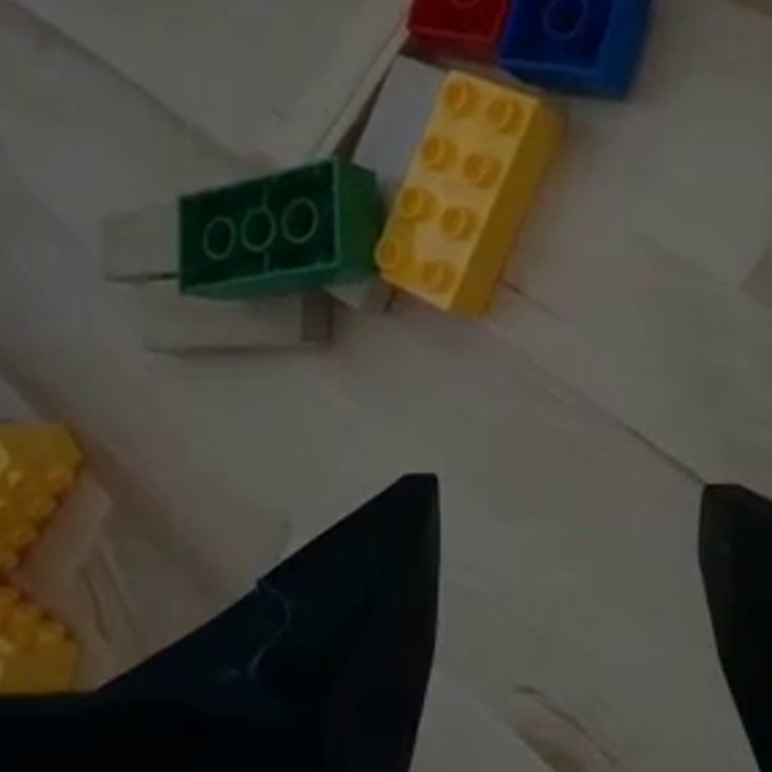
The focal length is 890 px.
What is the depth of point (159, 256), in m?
0.321
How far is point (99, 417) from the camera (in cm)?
34.5
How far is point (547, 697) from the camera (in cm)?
24.8
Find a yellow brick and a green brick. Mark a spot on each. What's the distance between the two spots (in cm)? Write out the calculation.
Yellow brick: at (493, 137), depth: about 24.7 cm
Green brick: at (281, 232), depth: about 26.1 cm
Offset in the image plane: about 6.7 cm
Depth offset = 26.1 - 24.7 = 1.4 cm
Total distance = sqrt(offset in the image plane^2 + depth offset^2) = sqrt(6.7^2 + 1.4^2) = 6.8 cm
